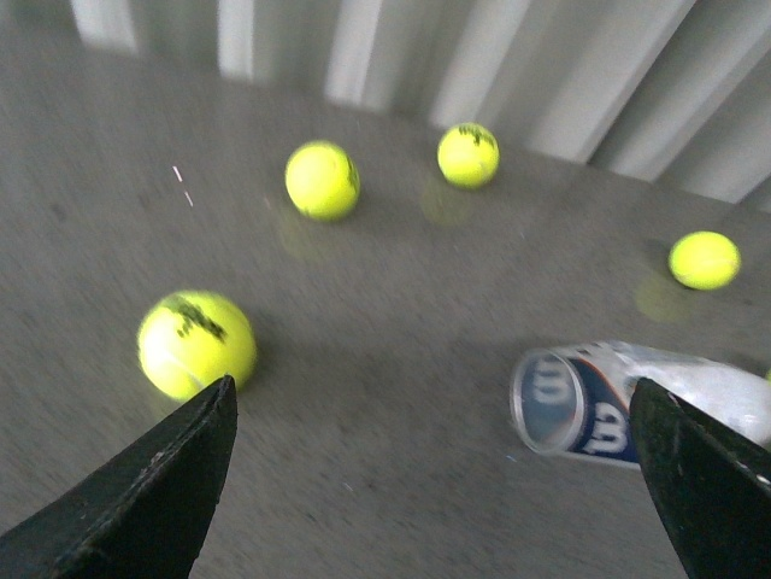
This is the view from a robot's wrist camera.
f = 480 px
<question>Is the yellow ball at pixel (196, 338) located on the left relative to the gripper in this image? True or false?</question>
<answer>true</answer>
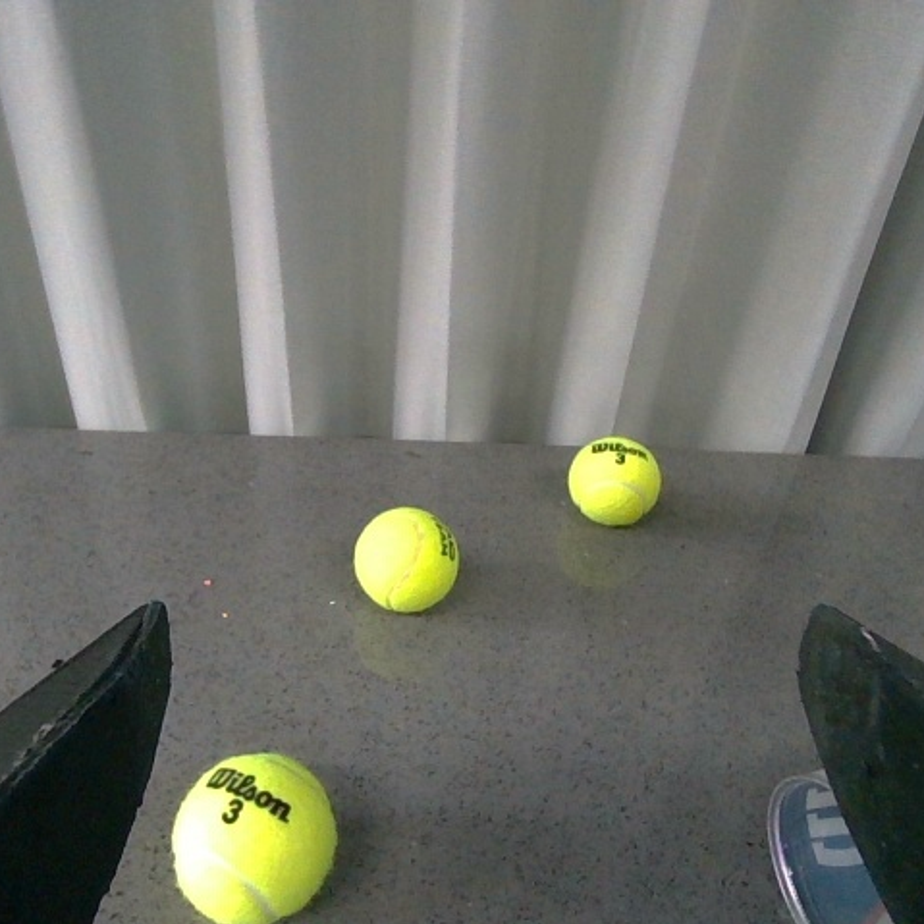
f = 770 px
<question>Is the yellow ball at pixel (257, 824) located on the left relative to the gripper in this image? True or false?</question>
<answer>true</answer>
